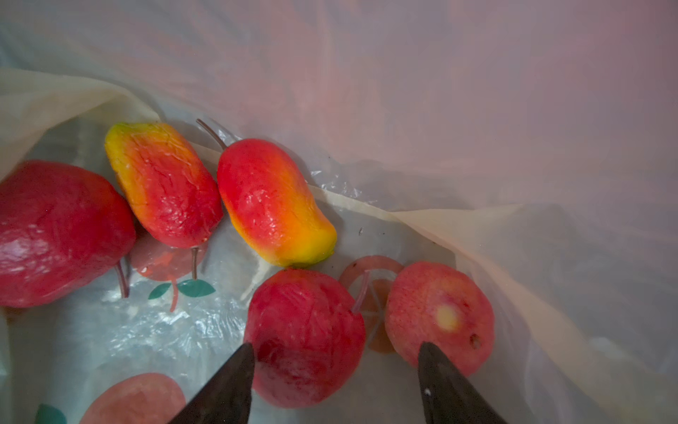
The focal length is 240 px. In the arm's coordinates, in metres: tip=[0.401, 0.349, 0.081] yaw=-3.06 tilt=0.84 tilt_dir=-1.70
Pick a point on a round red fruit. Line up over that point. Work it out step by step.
Round red fruit: pixel (304, 330)
Where the gripper would land: (332, 349)
Offset right in the picture: about -0.012 m
Offset up in the picture: about 0.008 m
Picture right, in the arm's axes = (cos(yaw), sin(yaw)) = (cos(-3.06), sin(-3.06)) = (-0.997, -0.082)
Picture up, in the arm's axes = (-sin(yaw), cos(yaw)) = (0.082, -0.997)
Move = offset right * picture right + offset up * picture up = -0.012 * (-0.997, -0.082) + 0.008 * (0.082, -0.997) = (0.013, -0.007) m
Goal = tip + move = (0.401, 0.349) + (0.013, -0.007) = (0.414, 0.342) m
Distance to move = sqrt(0.013^2 + (-0.007)^2) = 0.015 m
Lined up before moving (within 0.02 m)? 0.015 < 0.02, so yes
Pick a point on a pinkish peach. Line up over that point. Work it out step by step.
Pinkish peach: pixel (440, 312)
Where the gripper would land: (332, 349)
Offset right in the picture: about 0.058 m
Offset up in the picture: about 0.014 m
Picture right, in the arm's axes = (cos(yaw), sin(yaw)) = (cos(-3.06), sin(-3.06)) = (-0.997, -0.082)
Picture up, in the arm's axes = (-sin(yaw), cos(yaw)) = (0.082, -0.997)
Move = offset right * picture right + offset up * picture up = 0.058 * (-0.997, -0.082) + 0.014 * (0.082, -0.997) = (-0.057, -0.019) m
Goal = tip + move = (0.401, 0.349) + (-0.057, -0.019) = (0.344, 0.330) m
Distance to move = sqrt((-0.057)^2 + (-0.019)^2) = 0.060 m
Lined up before moving (within 0.02 m)? 0.060 >= 0.02, so no
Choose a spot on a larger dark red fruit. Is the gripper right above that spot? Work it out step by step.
Larger dark red fruit: pixel (63, 234)
Where the gripper would land: (332, 349)
Offset right in the picture: about -0.118 m
Offset up in the picture: about 0.044 m
Picture right, in the arm's axes = (cos(yaw), sin(yaw)) = (cos(-3.06), sin(-3.06)) = (-0.997, -0.082)
Picture up, in the arm's axes = (-sin(yaw), cos(yaw)) = (0.082, -0.997)
Move = offset right * picture right + offset up * picture up = -0.118 * (-0.997, -0.082) + 0.044 * (0.082, -0.997) = (0.121, -0.034) m
Goal = tip + move = (0.401, 0.349) + (0.121, -0.034) = (0.522, 0.315) m
Distance to move = sqrt(0.121^2 + (-0.034)^2) = 0.126 m
Lined up (within 0.02 m)? 0.126 >= 0.02, so no
